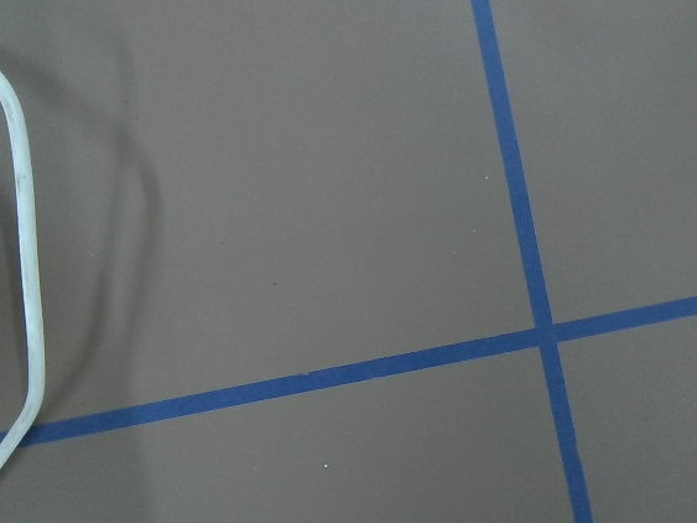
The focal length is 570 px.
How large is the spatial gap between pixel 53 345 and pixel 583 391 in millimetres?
289

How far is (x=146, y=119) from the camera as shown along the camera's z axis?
1.032 feet

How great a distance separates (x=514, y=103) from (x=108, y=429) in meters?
0.28

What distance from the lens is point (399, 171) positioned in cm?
31.9

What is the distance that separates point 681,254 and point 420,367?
16.0 cm

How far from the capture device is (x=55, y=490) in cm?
30.1

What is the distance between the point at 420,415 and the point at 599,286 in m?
0.12

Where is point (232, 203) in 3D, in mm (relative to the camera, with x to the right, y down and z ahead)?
(-64, -31, 314)

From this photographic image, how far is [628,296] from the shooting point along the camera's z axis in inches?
12.62

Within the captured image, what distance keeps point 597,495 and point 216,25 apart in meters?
0.33

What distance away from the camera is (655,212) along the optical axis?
0.32 metres

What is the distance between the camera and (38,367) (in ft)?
0.97

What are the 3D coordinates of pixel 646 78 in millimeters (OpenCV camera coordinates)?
(169, -103, 328)

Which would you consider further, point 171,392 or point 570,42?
point 570,42

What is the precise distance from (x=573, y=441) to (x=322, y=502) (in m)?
0.14

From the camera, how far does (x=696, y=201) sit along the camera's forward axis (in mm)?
325

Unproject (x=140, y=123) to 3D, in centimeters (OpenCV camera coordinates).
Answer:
(-11.3, -7.5, 31.4)

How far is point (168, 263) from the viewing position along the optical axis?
0.31 meters

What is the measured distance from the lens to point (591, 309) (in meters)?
0.32
